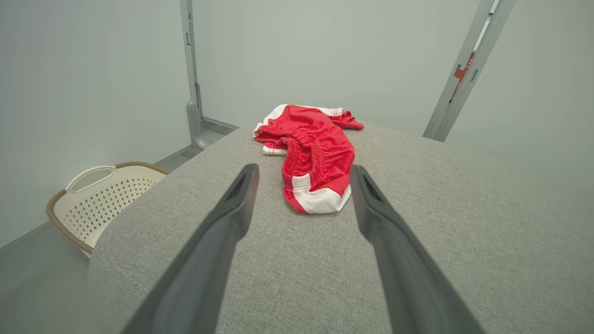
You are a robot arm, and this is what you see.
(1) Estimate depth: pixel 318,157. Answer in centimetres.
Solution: 30.0 centimetres
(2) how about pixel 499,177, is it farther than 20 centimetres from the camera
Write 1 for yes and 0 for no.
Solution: 1
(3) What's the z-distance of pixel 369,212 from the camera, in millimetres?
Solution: 79 millimetres
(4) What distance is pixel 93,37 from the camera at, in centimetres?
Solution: 48.0 centimetres
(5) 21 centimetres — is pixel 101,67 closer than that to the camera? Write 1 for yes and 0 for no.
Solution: 0
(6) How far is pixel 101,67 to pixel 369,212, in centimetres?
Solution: 69.9 centimetres
